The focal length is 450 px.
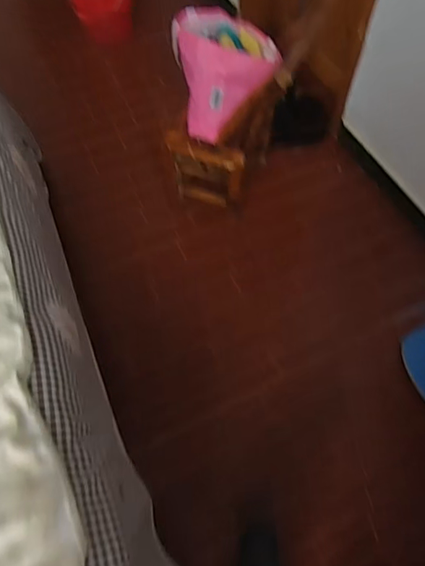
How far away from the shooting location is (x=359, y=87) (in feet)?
5.303

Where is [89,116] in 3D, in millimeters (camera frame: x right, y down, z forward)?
(-493, -672, 1849)

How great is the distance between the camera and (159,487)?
124.8cm

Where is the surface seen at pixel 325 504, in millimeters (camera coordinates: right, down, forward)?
(295, 574, 1178)

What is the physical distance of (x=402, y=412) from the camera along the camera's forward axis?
1258 millimetres

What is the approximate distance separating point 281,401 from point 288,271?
1.330ft

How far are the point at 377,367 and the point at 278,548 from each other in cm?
56.0

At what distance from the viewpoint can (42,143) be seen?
67.76 inches

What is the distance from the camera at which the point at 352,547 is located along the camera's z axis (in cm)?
112.9

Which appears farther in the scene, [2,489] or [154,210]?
[154,210]

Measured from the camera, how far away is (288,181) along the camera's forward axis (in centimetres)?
168.6

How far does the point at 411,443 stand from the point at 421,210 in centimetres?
78.0

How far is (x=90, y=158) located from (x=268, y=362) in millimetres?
1012

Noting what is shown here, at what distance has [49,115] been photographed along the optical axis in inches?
71.85

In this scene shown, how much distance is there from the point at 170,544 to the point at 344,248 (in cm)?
105.1

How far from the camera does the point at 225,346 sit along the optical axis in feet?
4.587

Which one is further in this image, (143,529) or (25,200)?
(25,200)

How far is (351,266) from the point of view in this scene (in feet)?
5.110

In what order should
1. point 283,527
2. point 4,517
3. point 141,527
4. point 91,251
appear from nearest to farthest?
1. point 4,517
2. point 141,527
3. point 283,527
4. point 91,251

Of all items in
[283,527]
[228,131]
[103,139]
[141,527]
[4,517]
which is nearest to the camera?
[4,517]

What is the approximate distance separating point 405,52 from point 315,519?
1.402 metres

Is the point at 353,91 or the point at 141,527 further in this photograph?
the point at 353,91

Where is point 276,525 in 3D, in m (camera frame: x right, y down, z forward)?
(0.164, 0.616, 1.166)
